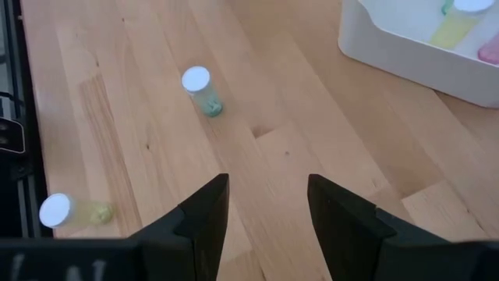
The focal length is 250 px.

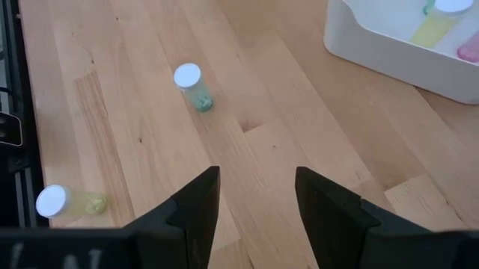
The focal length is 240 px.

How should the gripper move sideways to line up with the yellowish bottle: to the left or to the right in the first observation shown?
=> Left.
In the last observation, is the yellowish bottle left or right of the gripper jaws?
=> Left.
